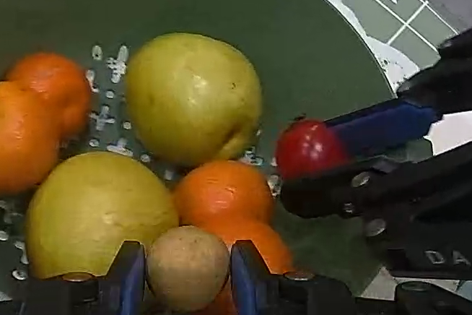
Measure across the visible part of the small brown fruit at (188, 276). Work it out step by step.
Actual span ≈ 2.4 cm
Edge pixels: (188, 226), (188, 312)
Span in the image = 312 - 226 = 86 px
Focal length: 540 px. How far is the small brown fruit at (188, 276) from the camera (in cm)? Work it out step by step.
Depth = focal length × actual span / span in the image = 540 × 2.4 / 86 = 15.1 cm
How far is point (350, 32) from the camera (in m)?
0.24
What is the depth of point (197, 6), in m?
0.28
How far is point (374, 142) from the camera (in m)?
0.21
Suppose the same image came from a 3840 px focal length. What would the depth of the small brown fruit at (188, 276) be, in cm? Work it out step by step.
Depth = focal length × actual span / span in the image = 3840 × 2.4 / 86 = 107.2 cm
